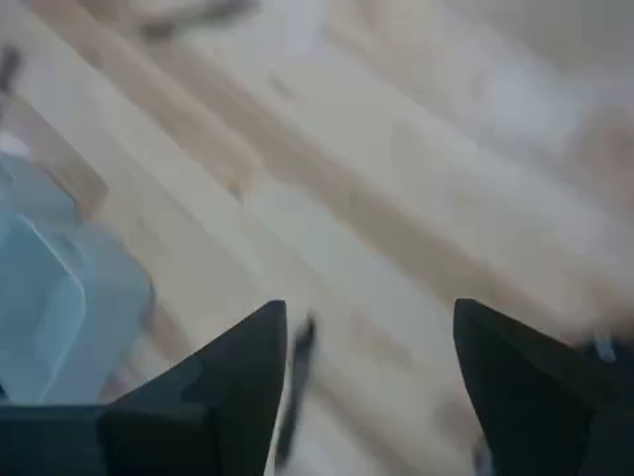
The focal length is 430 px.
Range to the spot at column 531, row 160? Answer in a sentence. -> In camera coordinates, the spot at column 531, row 160 has a depth of 29 cm.
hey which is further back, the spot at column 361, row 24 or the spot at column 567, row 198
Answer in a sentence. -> Measured from the camera, the farther of the spot at column 361, row 24 and the spot at column 567, row 198 is the spot at column 361, row 24.
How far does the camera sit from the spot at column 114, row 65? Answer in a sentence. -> The spot at column 114, row 65 lies at roughly 46 cm from the camera.
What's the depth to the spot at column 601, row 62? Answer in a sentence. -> Looking through the camera, the spot at column 601, row 62 is about 27 cm away.
